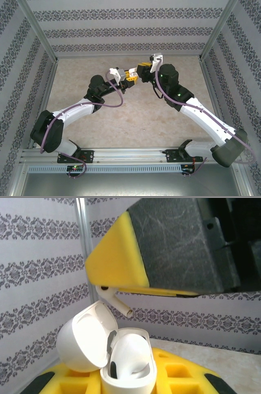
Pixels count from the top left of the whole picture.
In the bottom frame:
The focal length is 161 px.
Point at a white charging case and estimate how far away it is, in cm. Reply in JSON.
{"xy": [130, 377], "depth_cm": 5.7}
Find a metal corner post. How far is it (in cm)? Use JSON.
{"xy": [83, 247], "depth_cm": 73.7}
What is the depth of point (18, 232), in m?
0.485
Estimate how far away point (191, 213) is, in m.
0.070
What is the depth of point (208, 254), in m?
0.071
